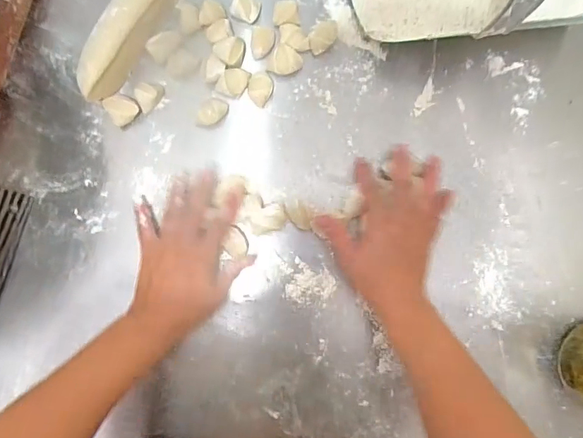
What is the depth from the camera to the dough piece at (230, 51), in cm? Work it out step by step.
Edges: (212, 51), (245, 51)
True span across the line of sight ≈ 3.5 cm
Span in the image = 245 - 212 = 33 px
Focal length ≈ 430 px
Depth = focal length · true span / span in the image = 430 · 3.5 / 33 = 45.6 cm
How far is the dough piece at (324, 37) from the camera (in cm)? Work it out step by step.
Edges: (321, 21), (321, 53)
True span across the line of sight ≈ 3.6 cm
Span in the image = 53 - 21 = 32 px
Depth = focal length · true span / span in the image = 430 · 3.6 / 32 = 48.4 cm
